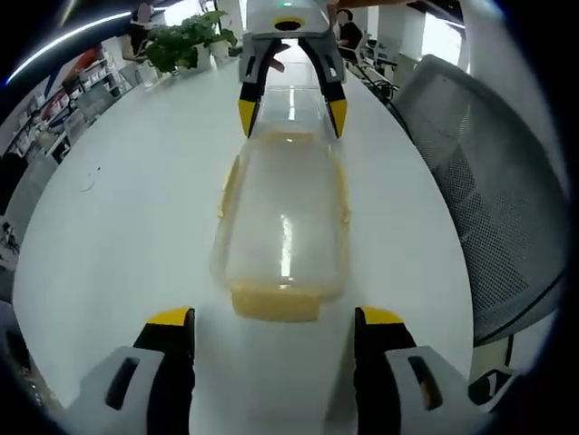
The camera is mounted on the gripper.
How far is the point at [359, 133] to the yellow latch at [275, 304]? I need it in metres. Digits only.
0.247

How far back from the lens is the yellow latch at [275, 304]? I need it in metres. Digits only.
0.130

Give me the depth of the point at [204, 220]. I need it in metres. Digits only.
0.179

